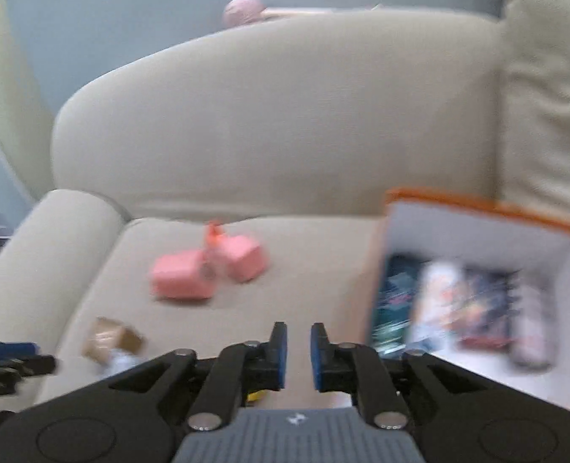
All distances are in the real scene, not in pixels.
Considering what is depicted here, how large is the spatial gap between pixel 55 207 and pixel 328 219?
0.589m

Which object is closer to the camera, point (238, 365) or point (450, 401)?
point (450, 401)

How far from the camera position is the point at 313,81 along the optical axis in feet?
1.246

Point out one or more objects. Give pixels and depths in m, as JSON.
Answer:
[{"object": "pale case", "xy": [534, 328], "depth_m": 0.238}, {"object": "dark bottle", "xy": [392, 304], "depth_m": 0.289}, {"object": "dark book", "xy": [487, 308], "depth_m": 0.259}, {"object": "white bottle", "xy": [437, 304], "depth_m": 0.280}]

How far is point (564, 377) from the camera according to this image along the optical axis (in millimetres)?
183

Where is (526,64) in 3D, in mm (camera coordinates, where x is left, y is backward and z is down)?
(-250, -226, -187)

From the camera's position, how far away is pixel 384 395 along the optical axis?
2.44 inches

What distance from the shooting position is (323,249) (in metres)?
0.407

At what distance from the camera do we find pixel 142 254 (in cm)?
50.0

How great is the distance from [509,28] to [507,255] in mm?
257

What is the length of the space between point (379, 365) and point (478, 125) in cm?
36.0

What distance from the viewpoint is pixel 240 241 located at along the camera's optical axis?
1.288 feet

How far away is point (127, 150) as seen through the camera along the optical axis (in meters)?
0.535

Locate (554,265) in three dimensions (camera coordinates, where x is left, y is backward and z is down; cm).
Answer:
(-28.0, -23.9, 3.0)

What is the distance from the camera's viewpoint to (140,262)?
0.483 meters

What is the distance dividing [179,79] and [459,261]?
0.479m

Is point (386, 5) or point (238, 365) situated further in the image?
point (386, 5)

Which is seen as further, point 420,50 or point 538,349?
point 420,50
